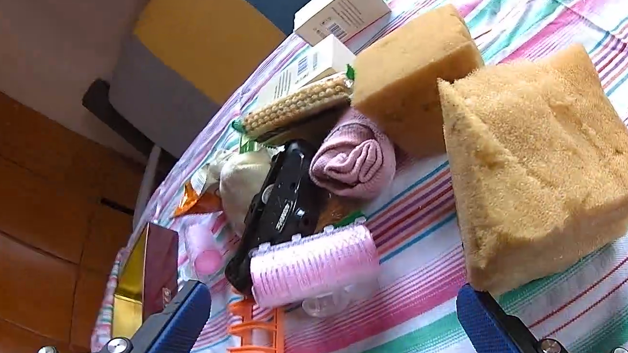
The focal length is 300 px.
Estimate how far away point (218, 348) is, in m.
0.25
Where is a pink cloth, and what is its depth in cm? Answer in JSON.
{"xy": [352, 161], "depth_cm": 16.3}
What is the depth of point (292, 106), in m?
0.20
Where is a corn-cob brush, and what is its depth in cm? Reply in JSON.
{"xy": [300, 102], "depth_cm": 19.6}
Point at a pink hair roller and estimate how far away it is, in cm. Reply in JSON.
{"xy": [315, 268], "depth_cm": 14.0}
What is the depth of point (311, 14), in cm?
27.9
